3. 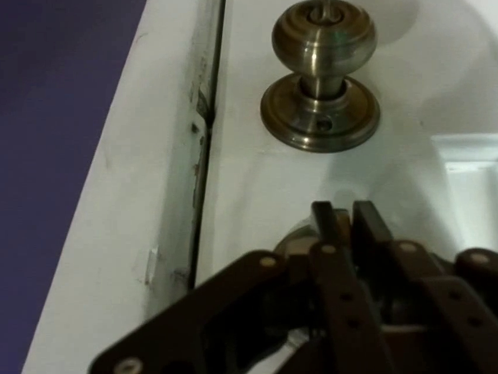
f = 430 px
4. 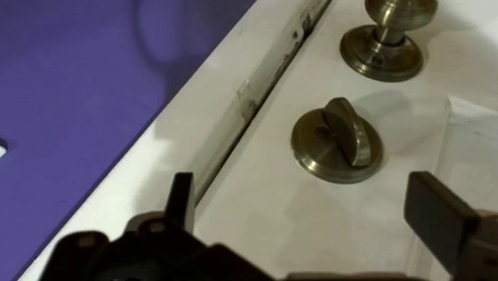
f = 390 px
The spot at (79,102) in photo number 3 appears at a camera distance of 25.8 cm.
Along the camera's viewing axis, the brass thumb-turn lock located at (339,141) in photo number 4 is 26.6 cm out.
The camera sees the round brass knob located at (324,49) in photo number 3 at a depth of 20.2 cm.
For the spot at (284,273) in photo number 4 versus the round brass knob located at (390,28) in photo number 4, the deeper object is the round brass knob located at (390,28) in photo number 4.
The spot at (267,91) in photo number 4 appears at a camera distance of 30.8 cm.
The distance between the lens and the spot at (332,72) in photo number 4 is 32.3 cm.
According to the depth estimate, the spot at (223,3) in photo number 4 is 36.3 cm from the camera.
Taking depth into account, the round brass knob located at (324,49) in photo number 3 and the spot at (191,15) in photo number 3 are 12.3 cm apart.
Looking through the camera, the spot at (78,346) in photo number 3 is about 15.1 cm away.
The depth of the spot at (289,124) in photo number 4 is 28.5 cm.
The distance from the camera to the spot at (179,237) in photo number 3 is 19.3 cm.
